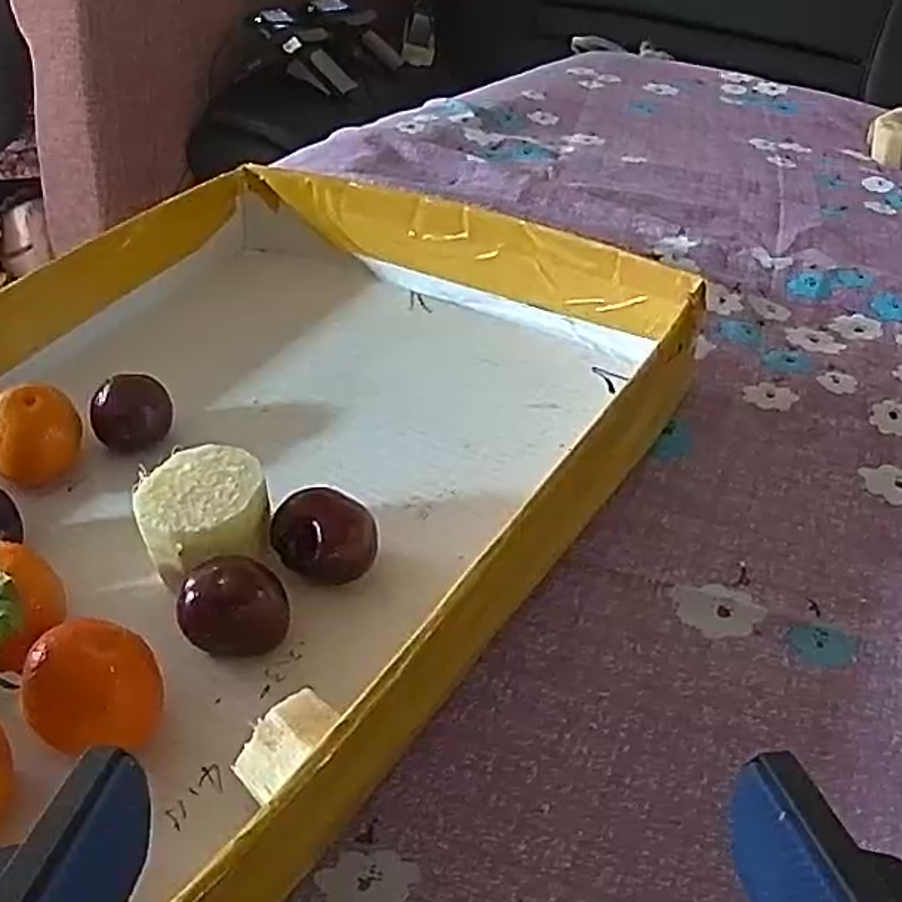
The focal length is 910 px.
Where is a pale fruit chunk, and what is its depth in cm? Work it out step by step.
Position in the image: (199, 505)
Edges: (141, 534), (266, 484)
Span in pixels = √((266 − 141)² + (534 − 484)²) = 135 px
Physical span ≈ 3.7 cm
Depth = focal length × physical span ÷ span in pixels = 910 × 3.7 ÷ 135 = 24.9 cm
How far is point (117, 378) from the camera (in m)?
0.298
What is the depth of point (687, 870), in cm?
19.3
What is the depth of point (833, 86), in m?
1.284
